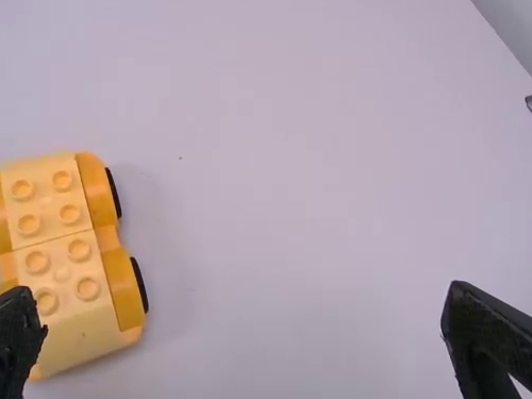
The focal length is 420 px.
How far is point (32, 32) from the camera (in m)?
0.26
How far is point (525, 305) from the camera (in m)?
0.25
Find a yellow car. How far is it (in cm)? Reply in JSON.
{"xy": [62, 262], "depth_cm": 16.6}
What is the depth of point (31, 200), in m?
0.17
